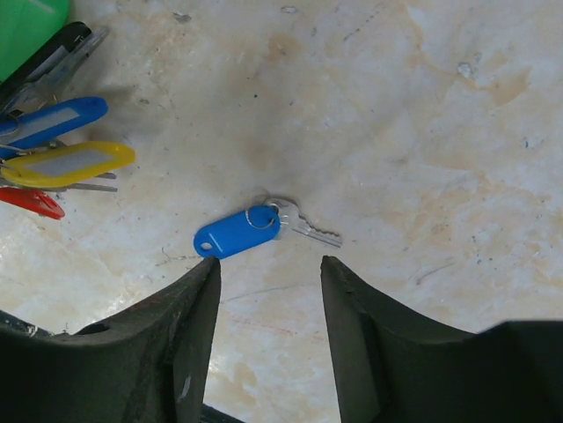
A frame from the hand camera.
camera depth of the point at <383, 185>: 18 cm
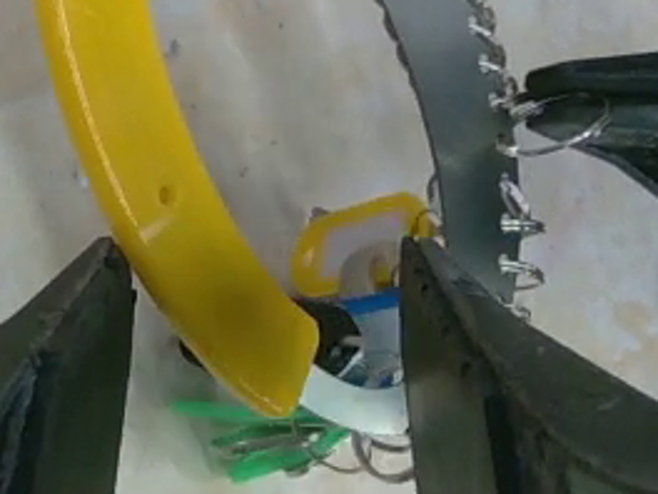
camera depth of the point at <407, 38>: 18 cm
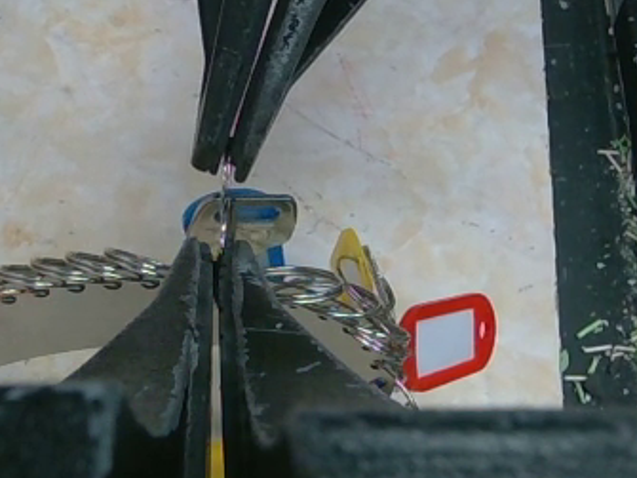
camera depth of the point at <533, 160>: 33 cm
